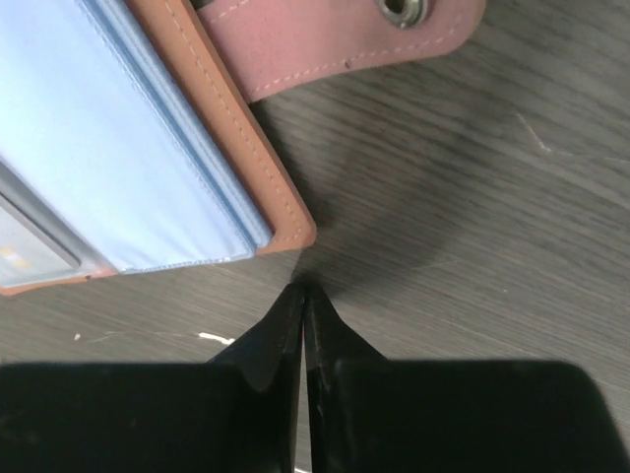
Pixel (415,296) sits 14.0 centimetres from the camera.
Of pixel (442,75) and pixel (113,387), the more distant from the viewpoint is pixel (442,75).
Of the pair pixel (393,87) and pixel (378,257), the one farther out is pixel (378,257).
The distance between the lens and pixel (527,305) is 13.3 centimetres.
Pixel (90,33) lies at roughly 8.6 centimetres from the camera.
